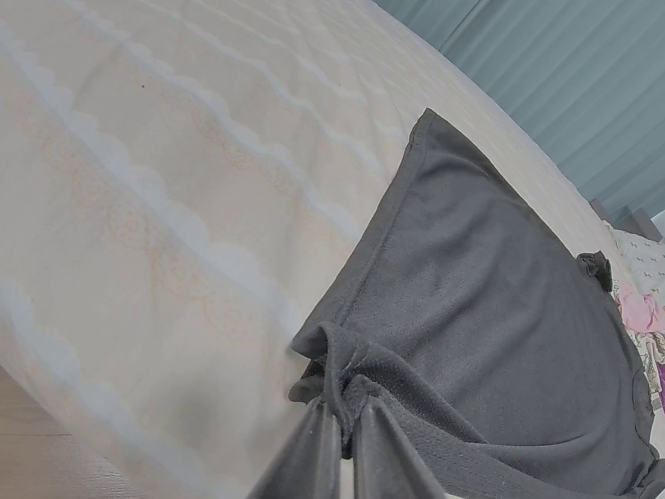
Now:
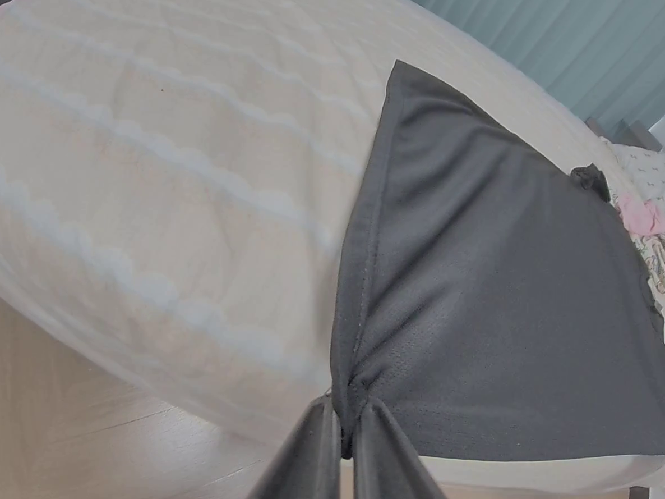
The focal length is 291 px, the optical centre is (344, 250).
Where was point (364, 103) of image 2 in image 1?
[378, 151]
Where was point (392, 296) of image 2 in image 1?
hidden
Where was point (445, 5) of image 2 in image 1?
[475, 65]
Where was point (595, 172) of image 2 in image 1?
[602, 260]
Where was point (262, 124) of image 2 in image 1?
[249, 153]
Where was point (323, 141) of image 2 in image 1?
[320, 188]
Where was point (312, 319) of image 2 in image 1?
[251, 440]
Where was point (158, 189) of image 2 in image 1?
[89, 215]
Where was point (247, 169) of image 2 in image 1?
[211, 210]
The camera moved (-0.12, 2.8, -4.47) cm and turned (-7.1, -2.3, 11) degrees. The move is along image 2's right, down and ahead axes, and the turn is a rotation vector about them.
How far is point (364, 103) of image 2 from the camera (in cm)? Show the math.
Match in image 1: (378, 151)
Lens distortion: too large to triangulate
Estimated depth ≈ 27.7 cm
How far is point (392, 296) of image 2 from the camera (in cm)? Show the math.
Match in image 1: hidden, so can't triangulate
Estimated depth ≈ 16.4 cm
